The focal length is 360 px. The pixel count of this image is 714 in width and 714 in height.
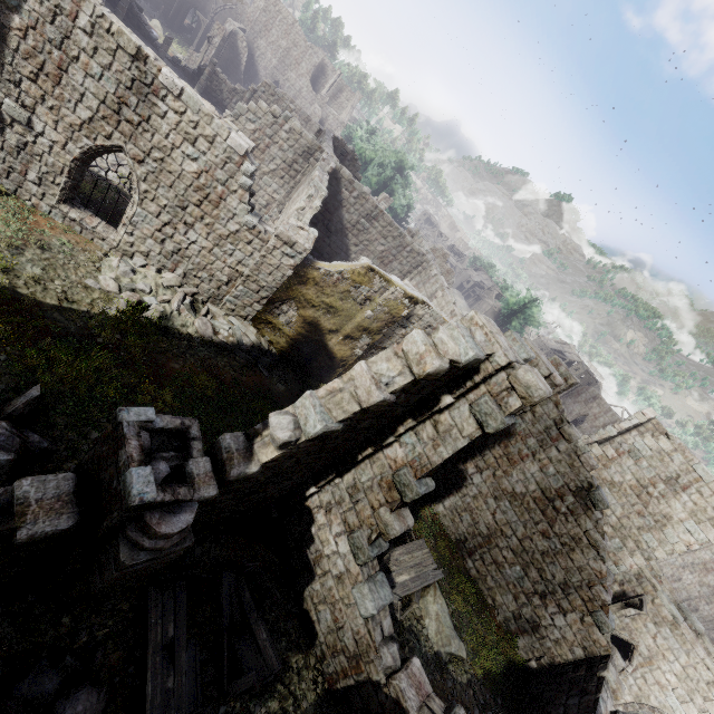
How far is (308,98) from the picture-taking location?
60344mm

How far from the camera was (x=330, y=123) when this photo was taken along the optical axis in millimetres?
62781

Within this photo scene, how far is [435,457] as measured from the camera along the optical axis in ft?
25.3

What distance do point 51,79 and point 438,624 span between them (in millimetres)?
20528

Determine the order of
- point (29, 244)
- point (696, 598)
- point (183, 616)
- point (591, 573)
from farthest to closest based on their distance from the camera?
point (696, 598)
point (591, 573)
point (29, 244)
point (183, 616)

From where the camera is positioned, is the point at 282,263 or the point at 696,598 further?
the point at 696,598

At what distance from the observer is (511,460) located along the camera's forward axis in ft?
50.1

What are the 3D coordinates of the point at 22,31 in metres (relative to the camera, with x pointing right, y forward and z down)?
(-8.85, 9.45, -8.61)

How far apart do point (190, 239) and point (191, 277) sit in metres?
1.57

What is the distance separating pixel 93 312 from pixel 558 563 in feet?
61.6

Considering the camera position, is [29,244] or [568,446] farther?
[568,446]

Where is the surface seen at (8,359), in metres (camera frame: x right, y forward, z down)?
(-8.32, 8.52, 0.07)

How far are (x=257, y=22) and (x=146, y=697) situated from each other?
245 feet

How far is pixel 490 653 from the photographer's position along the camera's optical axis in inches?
490

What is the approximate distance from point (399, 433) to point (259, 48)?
7106 centimetres

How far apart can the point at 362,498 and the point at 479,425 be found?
11.2 ft

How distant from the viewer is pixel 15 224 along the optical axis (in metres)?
11.2

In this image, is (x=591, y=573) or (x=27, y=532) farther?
(x=591, y=573)

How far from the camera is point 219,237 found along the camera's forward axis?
1308 centimetres

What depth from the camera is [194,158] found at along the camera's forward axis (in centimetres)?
1151

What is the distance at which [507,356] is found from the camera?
686 centimetres

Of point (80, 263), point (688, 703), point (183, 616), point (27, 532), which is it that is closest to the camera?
point (27, 532)

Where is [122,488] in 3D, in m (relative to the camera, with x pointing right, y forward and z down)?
(-3.00, 4.56, 1.68)
